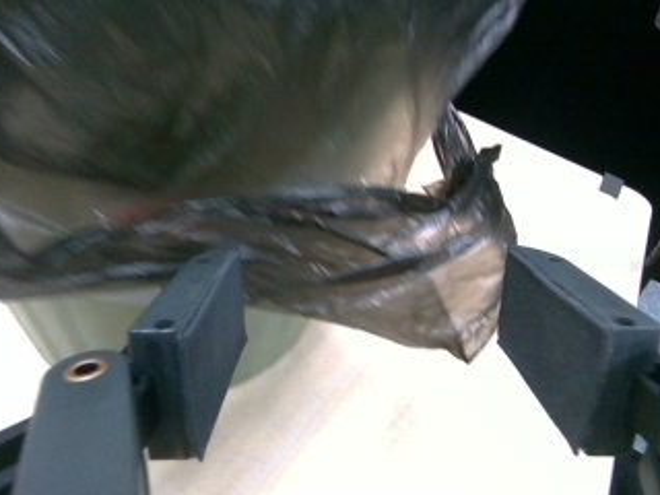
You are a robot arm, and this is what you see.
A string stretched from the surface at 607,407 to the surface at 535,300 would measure 2.3 centimeters.
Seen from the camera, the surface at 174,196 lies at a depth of 10.4 centimeters.
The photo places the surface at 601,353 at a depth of 6.6 centimeters.
